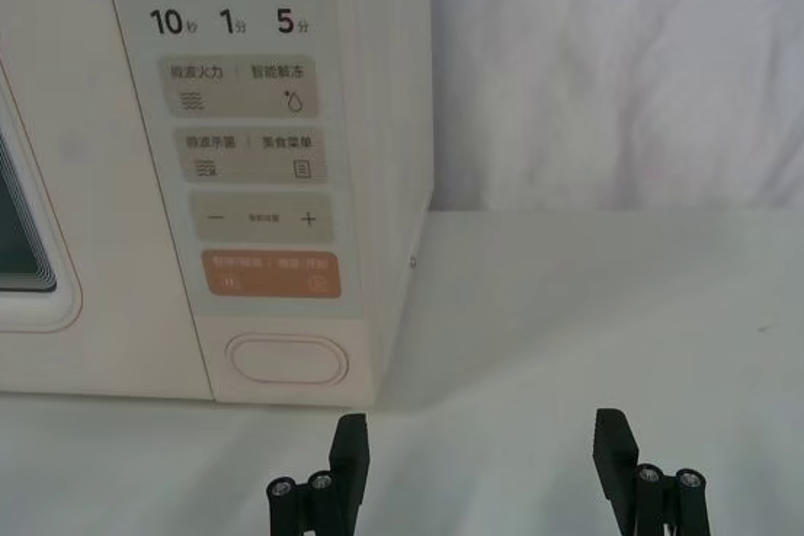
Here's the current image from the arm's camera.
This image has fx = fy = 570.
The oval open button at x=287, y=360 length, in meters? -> about 0.056m
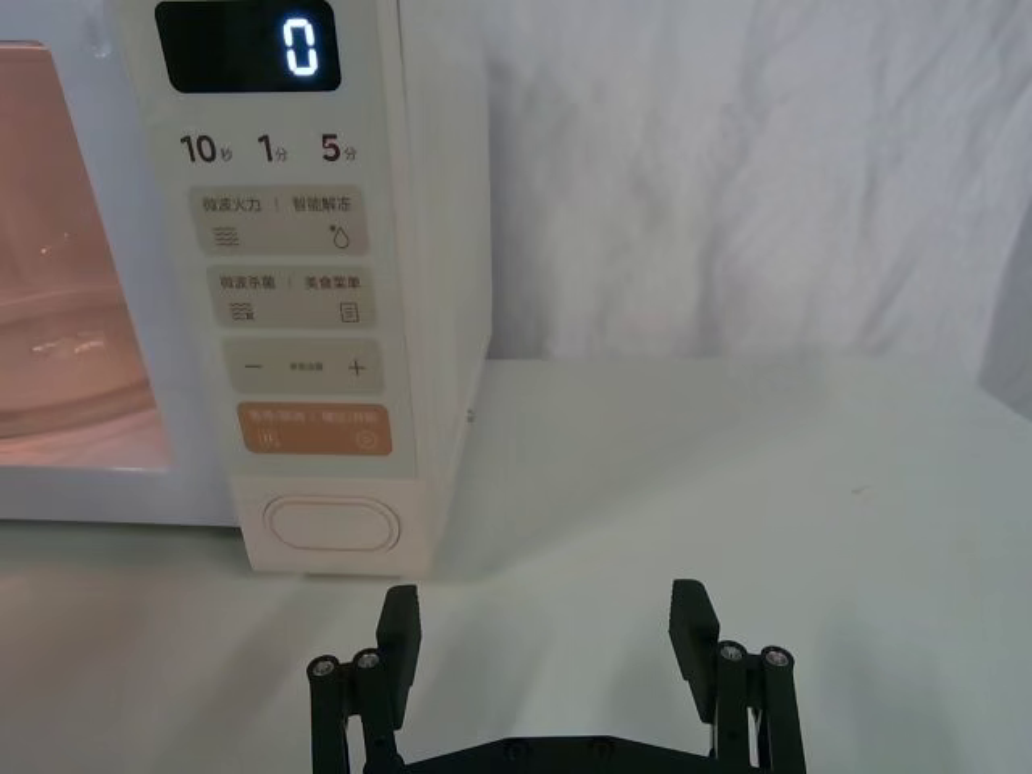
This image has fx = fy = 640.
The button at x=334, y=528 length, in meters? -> about 0.057m
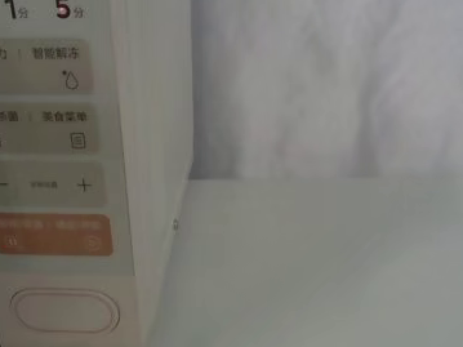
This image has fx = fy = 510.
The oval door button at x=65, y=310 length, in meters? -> about 0.056m
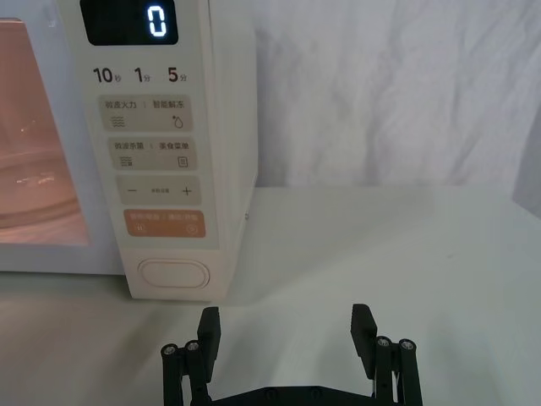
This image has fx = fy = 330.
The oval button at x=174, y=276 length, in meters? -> about 0.056m
